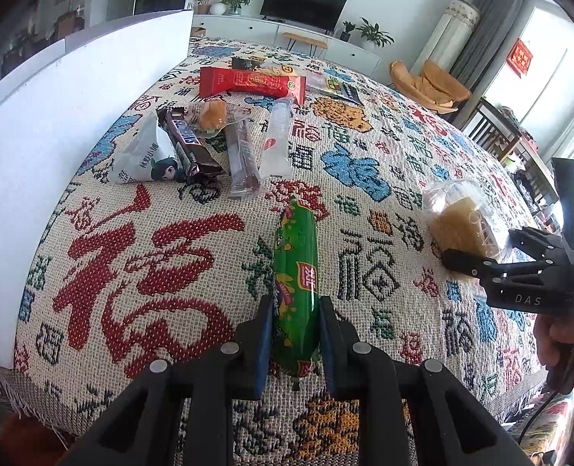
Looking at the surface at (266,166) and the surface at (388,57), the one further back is the surface at (388,57).
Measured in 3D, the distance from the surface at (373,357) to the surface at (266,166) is 14.7 centimeters.
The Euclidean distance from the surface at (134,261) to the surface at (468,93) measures 271.0 centimeters.
